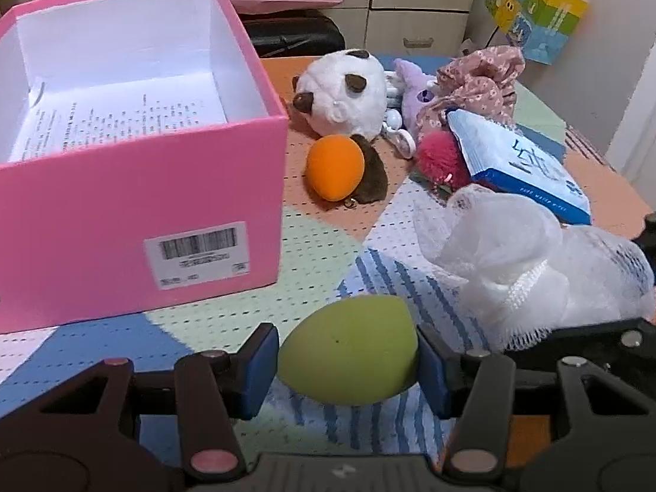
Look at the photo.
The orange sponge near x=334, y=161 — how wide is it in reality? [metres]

0.038 m.

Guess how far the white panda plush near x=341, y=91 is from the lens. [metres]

0.319 m.

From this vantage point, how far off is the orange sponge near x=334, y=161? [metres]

0.286 m.

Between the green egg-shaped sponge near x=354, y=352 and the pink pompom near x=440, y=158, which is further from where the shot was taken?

The pink pompom.

